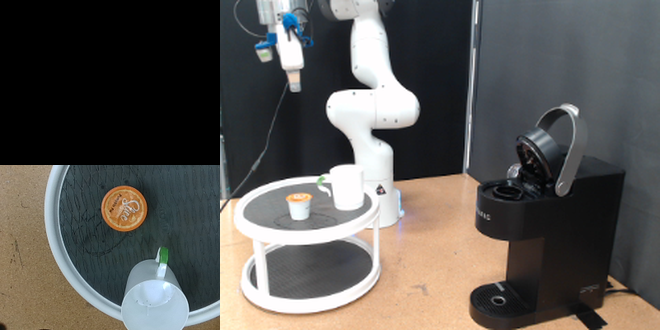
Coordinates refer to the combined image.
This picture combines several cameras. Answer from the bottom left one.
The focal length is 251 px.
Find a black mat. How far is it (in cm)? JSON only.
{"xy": [198, 200], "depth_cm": 31.8}
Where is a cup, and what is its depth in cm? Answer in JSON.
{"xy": [152, 311], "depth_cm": 33.3}
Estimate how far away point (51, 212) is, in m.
0.318
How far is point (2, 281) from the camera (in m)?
0.547
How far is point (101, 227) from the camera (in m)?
0.331
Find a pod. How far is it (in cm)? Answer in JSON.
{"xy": [124, 207], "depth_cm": 28.0}
